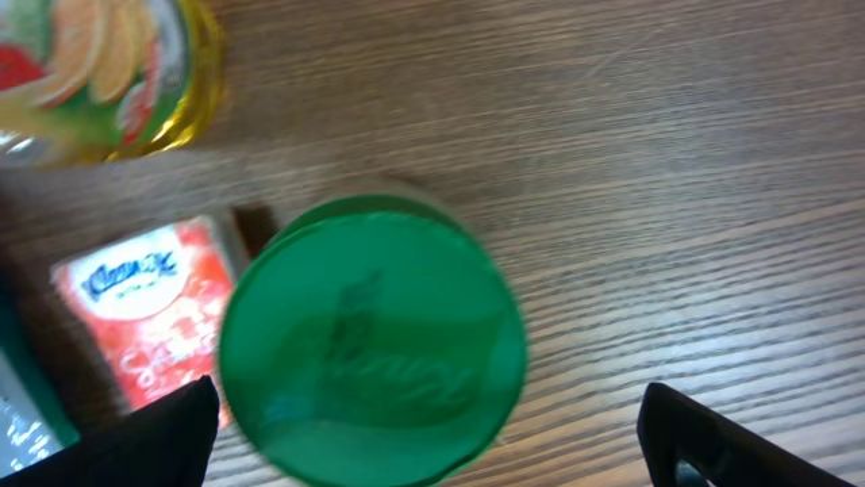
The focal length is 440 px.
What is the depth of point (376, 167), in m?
0.164
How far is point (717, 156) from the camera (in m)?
0.174
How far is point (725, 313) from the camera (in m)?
0.190
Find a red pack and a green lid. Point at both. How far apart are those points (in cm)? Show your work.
Red pack: pixel (145, 288), depth ≈ 14.0 cm
Green lid: pixel (373, 344), depth ≈ 9.2 cm
Offset across the image ≈ 8.0 cm
Depth offset = 14.0 - 9.2 = 4.8 cm
Straight-line distance = √(offset across the image² + depth offset²) = √(8.0² + 4.8²) = 9.3 cm
